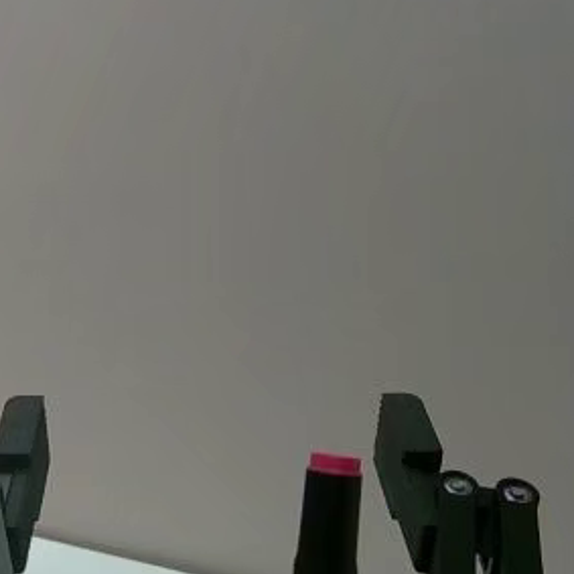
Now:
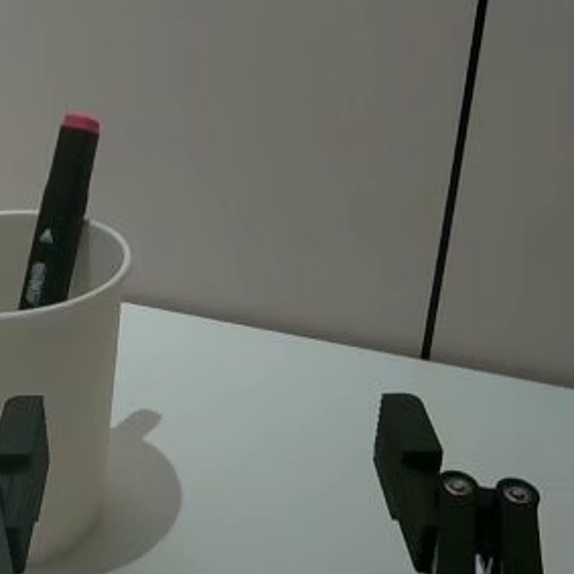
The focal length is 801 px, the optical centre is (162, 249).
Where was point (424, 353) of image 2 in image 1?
out of view
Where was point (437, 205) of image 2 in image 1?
out of view
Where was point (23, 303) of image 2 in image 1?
out of view
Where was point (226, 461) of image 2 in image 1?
out of view
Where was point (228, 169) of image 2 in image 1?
[533, 452]
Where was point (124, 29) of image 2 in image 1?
[368, 288]
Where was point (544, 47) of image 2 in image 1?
out of view
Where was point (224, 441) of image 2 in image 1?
out of view
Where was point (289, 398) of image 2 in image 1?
out of view
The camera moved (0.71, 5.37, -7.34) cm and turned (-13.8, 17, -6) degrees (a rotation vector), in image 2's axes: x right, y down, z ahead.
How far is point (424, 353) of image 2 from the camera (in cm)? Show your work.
In image 1: out of view, so can't triangulate
Depth by eye ≈ 44.2 cm
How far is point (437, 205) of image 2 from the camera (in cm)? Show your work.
In image 1: out of view, so can't triangulate
Depth by eye ≈ 40.5 cm
